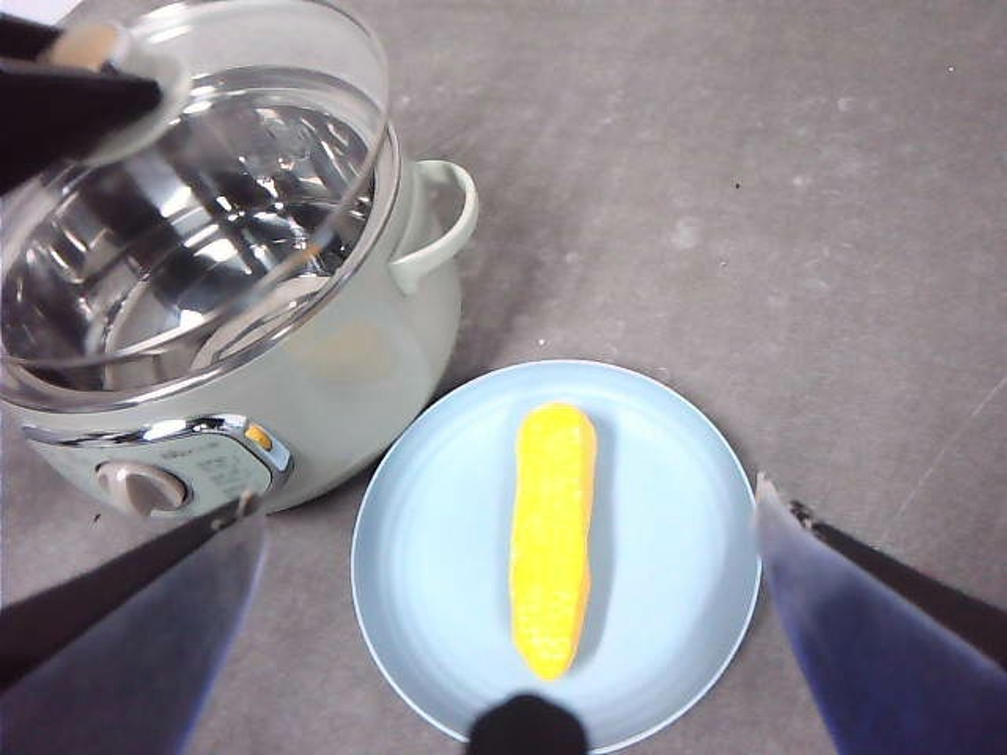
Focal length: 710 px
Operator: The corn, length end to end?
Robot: 13.2 cm.
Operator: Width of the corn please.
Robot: 3.8 cm.
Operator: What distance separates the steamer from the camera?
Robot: 35.3 cm.
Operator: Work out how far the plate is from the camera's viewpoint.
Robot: 37.2 cm.
